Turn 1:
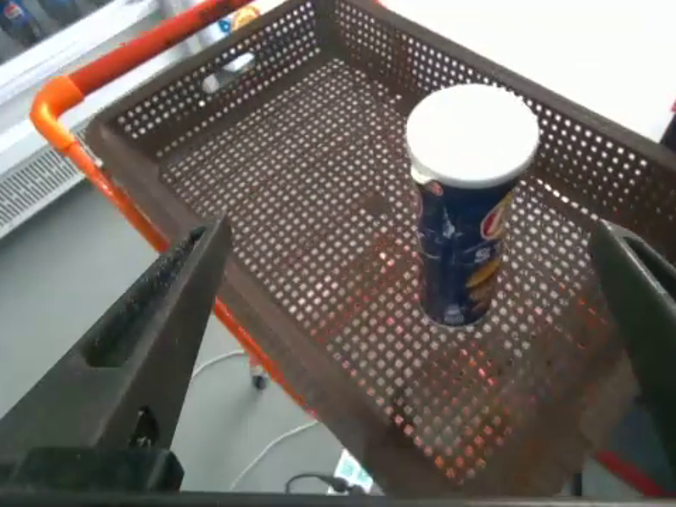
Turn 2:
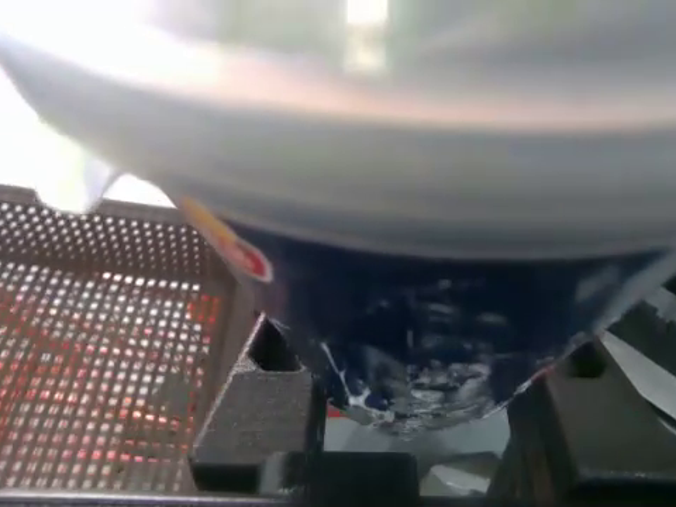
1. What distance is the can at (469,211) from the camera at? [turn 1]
25.2cm.
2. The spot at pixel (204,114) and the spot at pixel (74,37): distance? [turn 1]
97.3cm.
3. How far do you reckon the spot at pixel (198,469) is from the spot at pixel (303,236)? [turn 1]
82.0cm.
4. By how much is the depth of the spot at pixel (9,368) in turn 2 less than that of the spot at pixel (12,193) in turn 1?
100.0cm.
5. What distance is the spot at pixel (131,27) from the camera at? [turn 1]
128.6cm.
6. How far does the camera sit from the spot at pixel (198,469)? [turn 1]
106.6cm.
